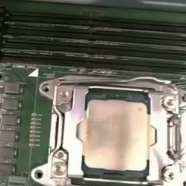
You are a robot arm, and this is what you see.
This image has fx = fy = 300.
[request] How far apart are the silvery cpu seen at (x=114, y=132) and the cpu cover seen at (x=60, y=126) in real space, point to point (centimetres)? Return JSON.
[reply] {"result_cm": 3.5}
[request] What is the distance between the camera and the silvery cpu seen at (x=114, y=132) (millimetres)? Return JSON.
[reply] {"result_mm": 191}
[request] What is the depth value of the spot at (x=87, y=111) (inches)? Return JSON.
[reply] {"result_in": 7.6}
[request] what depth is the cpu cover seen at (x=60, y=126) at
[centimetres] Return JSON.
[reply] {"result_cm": 19.2}
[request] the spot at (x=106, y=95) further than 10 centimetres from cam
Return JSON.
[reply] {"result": true}
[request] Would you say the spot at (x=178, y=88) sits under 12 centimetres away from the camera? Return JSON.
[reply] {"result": false}
